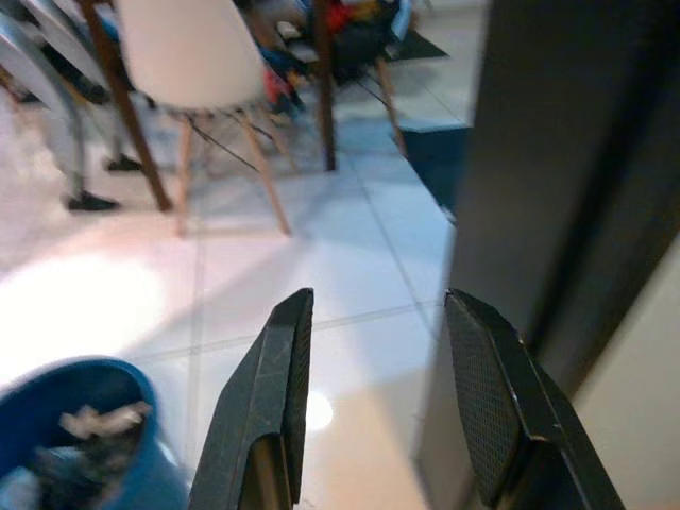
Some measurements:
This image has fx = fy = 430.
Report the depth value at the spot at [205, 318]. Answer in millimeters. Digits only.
1065
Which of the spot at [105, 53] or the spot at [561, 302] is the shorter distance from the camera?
spot at [561, 302]
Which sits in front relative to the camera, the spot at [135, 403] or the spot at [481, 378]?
spot at [481, 378]
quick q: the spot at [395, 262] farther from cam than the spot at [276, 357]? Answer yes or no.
yes
